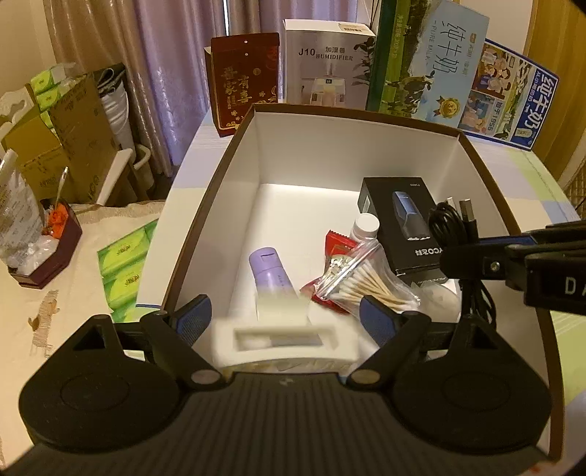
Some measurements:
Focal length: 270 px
If you stood where the camera is, facing the same way, which way, right or left, would you turn your head to look straight at the black FLYCO box at pixel (399, 223)?
Answer: Right
If the black FLYCO box at pixel (399, 223) slid sideways at a constant speed, which way, right or left, would get it out of the photo sooner?
Answer: Right
Suppose the small white bottle at pixel (364, 225) and the purple tube swapped spots. In the image, which side of the purple tube would the small white bottle at pixel (364, 225) then be on: right or left?
Answer: Left
Seen from the camera, is the motion left or right when the hand shifts sideways from where the purple tube is to where the small white bottle at pixel (364, 225) is?
Answer: Right
